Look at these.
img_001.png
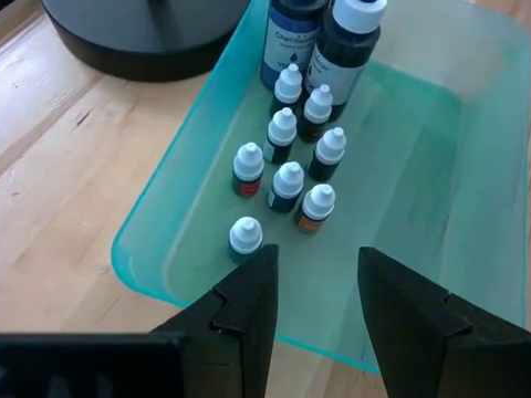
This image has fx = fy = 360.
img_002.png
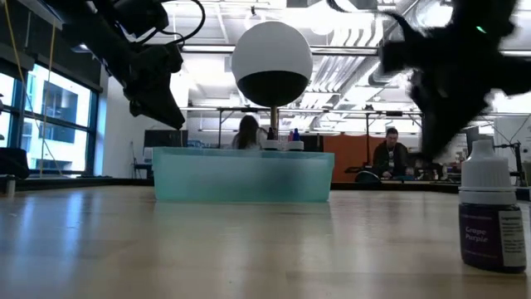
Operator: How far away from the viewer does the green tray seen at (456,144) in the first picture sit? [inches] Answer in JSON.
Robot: {"value_in": 10.9}
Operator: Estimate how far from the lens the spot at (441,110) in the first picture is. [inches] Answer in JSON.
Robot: {"value_in": 11.4}
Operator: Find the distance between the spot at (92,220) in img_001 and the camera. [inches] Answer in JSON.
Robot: {"value_in": 8.9}
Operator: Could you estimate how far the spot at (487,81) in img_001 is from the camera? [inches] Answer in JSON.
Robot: {"value_in": 10.7}
